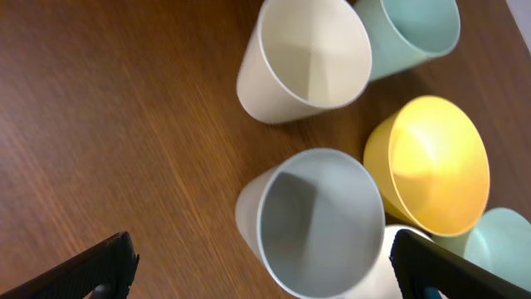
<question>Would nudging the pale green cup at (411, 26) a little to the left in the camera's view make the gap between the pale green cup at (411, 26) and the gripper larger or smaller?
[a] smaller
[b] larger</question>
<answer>[a]</answer>
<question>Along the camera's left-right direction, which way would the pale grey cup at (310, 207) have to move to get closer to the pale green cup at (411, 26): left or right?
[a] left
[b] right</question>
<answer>[b]</answer>
